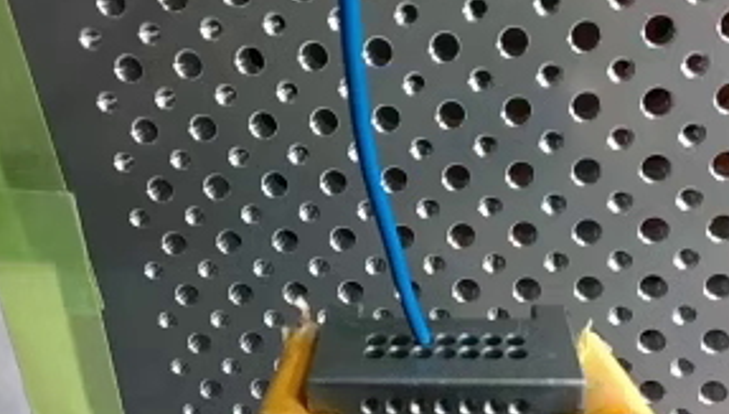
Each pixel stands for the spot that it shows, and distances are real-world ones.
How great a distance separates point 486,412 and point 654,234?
5.94 inches

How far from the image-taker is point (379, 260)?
0.260 metres

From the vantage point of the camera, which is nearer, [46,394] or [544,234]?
[544,234]

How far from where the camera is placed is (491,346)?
11.1 centimetres

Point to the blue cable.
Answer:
[369,135]

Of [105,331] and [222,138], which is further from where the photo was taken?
[105,331]

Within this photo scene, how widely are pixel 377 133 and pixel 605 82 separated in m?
0.070

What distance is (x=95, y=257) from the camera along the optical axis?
28.1 centimetres

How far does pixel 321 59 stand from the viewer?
0.793 ft

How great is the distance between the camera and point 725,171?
0.735 feet

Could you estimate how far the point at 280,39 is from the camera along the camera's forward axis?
0.773 ft

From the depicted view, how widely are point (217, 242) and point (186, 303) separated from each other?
0.096 ft

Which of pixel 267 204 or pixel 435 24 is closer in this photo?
pixel 435 24

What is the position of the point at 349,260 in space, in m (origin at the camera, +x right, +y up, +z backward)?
(-0.005, -0.018, -0.258)

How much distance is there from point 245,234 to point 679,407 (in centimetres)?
16.0

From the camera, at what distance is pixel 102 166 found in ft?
0.874

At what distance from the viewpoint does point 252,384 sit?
0.946 feet

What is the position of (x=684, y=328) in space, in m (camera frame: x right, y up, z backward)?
(0.104, -0.040, -0.240)

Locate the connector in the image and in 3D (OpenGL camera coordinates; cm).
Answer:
[448, 361], at (1.2, -2.2, -10.8)
